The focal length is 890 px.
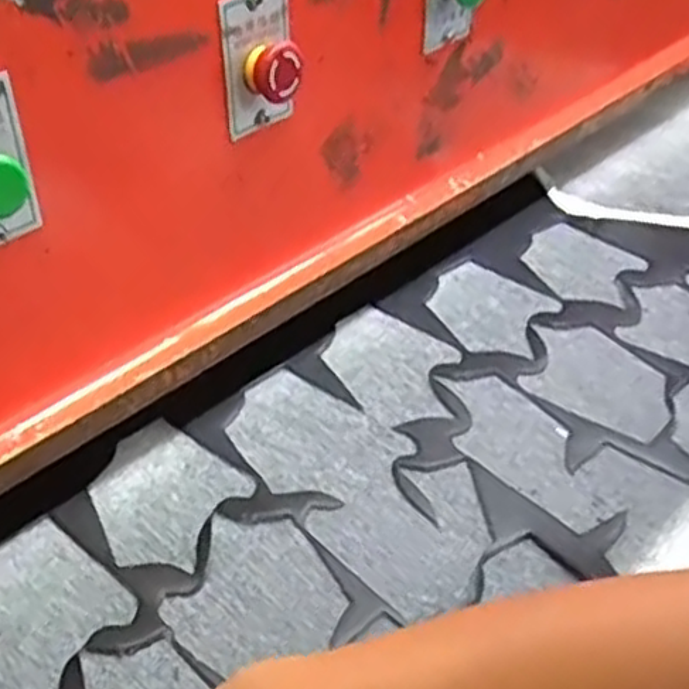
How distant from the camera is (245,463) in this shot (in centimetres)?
62.2

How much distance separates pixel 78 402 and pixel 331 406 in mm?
202

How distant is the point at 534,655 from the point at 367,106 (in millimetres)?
480

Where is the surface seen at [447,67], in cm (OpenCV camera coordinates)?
(8.0, -22.3, 75.4)

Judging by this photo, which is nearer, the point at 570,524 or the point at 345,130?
the point at 570,524

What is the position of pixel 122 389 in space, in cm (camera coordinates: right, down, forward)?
(-15.1, 3.1, 58.5)

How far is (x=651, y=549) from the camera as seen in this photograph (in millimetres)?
580

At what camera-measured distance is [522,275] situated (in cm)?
83.4

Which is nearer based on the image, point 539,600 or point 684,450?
point 539,600

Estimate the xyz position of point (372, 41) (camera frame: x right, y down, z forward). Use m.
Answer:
(0.018, -0.221, 0.677)

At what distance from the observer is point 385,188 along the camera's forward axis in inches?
30.36

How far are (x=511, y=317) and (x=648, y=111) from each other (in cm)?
38.5

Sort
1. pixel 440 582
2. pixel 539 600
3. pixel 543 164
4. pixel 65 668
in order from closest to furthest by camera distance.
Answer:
pixel 539 600
pixel 65 668
pixel 440 582
pixel 543 164

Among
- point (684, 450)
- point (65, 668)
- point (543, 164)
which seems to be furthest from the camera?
point (543, 164)

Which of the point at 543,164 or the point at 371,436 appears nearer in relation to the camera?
the point at 371,436

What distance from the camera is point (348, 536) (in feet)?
1.884

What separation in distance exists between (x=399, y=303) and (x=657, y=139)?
1.341 ft

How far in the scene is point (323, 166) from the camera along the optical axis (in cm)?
70.9

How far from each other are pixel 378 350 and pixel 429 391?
6.5 cm

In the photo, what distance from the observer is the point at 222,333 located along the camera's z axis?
645mm

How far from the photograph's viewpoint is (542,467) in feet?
2.072

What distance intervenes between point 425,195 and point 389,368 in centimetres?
17.7

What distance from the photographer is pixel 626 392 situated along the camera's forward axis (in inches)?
27.56
